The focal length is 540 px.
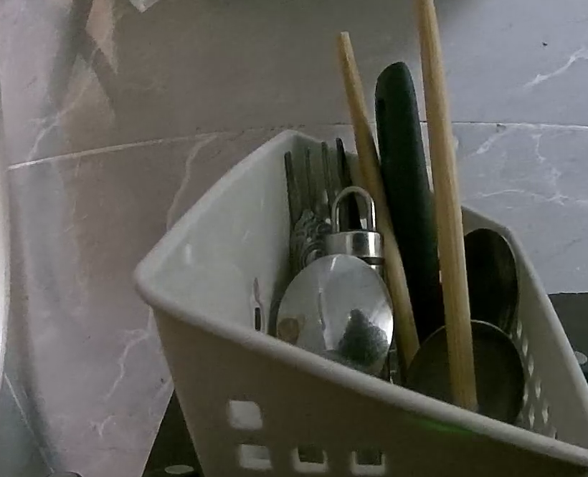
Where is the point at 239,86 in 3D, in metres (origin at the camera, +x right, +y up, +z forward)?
(-0.040, 0.105, 0.359)

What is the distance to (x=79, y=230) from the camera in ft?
1.340

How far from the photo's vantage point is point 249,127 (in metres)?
0.369

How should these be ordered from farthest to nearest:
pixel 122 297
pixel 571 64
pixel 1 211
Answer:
pixel 122 297
pixel 1 211
pixel 571 64

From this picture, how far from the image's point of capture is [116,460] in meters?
0.501

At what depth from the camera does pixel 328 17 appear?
33.6 cm

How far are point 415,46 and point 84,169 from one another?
255mm

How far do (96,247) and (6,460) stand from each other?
0.248 metres

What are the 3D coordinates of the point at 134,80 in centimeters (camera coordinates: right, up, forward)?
(-11.6, 11.4, 36.2)

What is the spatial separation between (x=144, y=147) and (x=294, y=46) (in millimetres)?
128

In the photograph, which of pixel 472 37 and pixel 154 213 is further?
pixel 154 213

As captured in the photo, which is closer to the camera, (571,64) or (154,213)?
(571,64)

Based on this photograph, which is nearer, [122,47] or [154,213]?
[122,47]

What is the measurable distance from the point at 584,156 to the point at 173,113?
299mm

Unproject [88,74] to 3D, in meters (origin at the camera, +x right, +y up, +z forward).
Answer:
(-0.153, 0.122, 0.362)

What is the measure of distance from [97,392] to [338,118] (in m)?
0.327

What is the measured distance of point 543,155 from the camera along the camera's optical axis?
35.5cm

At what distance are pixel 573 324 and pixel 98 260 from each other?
0.371 m

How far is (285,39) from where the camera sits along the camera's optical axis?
34.4 cm

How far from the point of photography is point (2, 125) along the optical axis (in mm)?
362

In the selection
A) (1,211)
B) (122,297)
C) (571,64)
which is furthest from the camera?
(122,297)

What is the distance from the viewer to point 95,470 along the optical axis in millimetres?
511

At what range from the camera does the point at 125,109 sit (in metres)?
0.370
